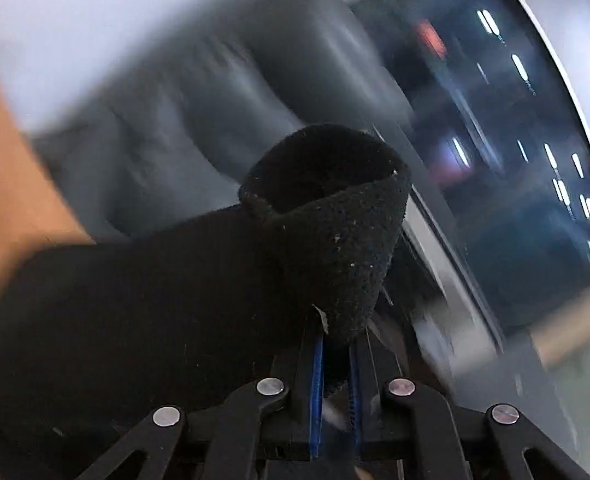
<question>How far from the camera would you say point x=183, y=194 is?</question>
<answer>30.1 inches</answer>
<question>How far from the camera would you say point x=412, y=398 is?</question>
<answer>2.7 inches</answer>
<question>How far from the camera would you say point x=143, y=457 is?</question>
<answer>2.3 inches</answer>
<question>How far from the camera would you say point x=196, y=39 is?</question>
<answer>24.6 inches</answer>
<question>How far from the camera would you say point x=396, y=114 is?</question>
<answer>32.9 inches</answer>
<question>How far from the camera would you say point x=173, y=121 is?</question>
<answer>27.1 inches</answer>
